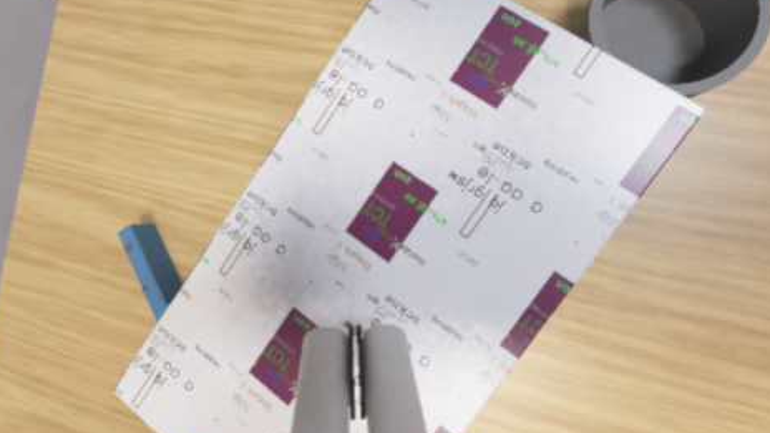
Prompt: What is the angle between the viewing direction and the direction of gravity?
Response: 9°

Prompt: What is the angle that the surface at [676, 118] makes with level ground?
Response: 0°

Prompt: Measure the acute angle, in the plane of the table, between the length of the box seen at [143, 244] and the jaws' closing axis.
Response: 63°

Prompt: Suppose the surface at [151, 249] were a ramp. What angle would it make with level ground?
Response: 89°

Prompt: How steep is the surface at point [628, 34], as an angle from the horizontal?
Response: 0°

